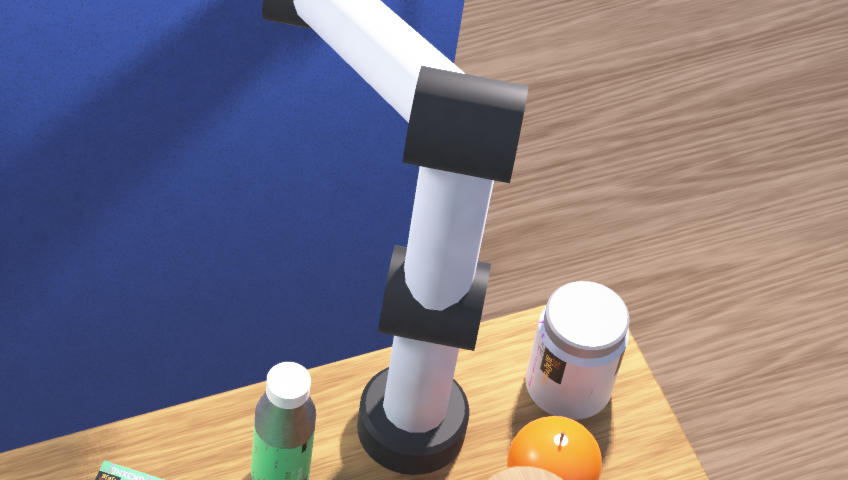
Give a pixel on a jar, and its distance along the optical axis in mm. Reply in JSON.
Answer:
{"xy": [578, 350], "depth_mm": 1563}

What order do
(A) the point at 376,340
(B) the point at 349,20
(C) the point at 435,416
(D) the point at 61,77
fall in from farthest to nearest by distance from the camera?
(A) the point at 376,340 → (D) the point at 61,77 → (C) the point at 435,416 → (B) the point at 349,20

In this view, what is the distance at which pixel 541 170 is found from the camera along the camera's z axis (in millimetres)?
2569

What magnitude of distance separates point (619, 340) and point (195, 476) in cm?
32.5

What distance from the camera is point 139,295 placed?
6.748 feet

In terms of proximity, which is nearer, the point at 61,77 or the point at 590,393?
the point at 590,393

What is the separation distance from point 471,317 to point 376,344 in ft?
2.780

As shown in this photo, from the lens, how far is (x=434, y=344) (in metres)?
1.484

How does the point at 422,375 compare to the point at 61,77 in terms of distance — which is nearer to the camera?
the point at 422,375

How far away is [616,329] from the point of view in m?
1.572

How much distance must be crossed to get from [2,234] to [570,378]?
586 mm

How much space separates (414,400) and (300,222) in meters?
0.551

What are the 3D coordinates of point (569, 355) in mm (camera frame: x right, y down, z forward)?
(106, 84, 1573)

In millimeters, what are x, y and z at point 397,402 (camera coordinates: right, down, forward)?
(-19, 117, 1553)

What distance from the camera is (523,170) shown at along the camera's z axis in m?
2.567

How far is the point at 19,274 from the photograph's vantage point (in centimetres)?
196.0

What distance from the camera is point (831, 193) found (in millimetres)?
2594

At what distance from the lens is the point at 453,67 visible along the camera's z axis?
4.465ft
